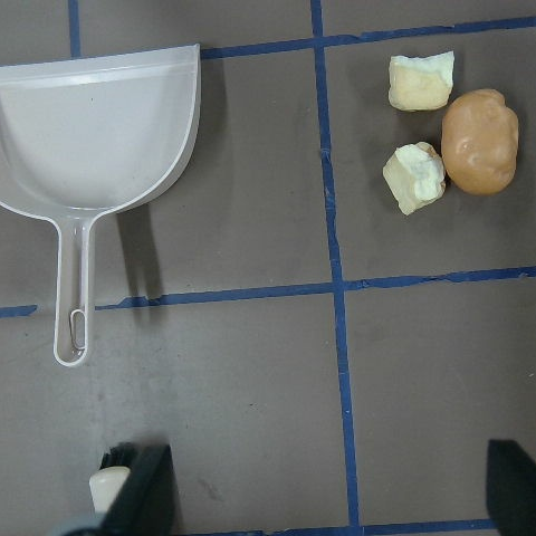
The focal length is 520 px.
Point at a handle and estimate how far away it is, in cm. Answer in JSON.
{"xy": [75, 276], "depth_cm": 45.6}
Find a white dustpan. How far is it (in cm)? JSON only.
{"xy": [75, 142], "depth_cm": 51.4}
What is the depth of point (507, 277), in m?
0.50
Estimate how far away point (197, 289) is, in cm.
51.1
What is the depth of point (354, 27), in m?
0.50
